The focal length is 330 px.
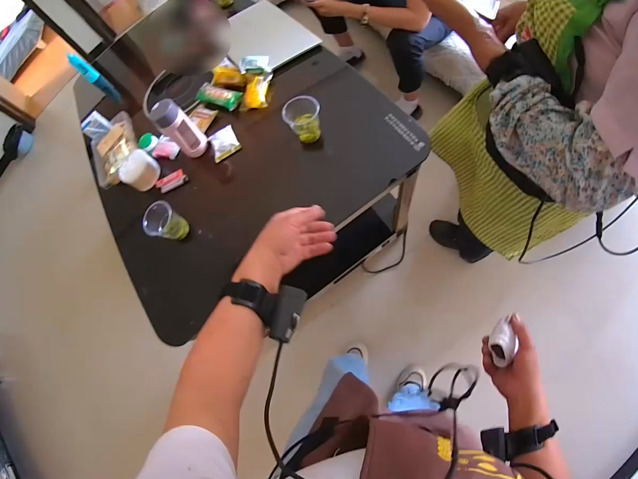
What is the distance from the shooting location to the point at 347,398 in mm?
605

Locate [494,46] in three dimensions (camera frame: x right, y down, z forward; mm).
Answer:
(210, -239, 309)

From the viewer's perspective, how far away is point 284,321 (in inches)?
15.44

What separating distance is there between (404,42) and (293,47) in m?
0.39

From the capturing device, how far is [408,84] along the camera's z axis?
1069 millimetres

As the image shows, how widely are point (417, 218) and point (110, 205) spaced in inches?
42.44

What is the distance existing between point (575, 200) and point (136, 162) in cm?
89.7

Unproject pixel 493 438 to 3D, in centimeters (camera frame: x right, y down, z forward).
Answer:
(23.7, 26.4, 33.9)

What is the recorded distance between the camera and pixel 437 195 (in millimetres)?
1261

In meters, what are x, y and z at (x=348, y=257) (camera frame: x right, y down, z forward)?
(0.109, 0.065, 1.213)

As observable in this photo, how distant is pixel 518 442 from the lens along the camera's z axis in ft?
1.03

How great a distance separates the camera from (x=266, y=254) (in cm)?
43.2

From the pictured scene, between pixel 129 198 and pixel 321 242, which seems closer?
pixel 321 242

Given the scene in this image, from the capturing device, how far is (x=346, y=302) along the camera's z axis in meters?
1.18

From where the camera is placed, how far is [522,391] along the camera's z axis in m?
0.34

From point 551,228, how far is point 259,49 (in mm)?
839

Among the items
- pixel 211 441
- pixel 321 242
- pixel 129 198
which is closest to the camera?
pixel 211 441

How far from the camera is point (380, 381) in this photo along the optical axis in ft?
3.53

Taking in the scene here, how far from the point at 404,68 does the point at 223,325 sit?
1031 millimetres

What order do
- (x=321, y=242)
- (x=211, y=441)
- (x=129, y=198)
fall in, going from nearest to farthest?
1. (x=211, y=441)
2. (x=321, y=242)
3. (x=129, y=198)

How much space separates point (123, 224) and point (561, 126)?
934 mm
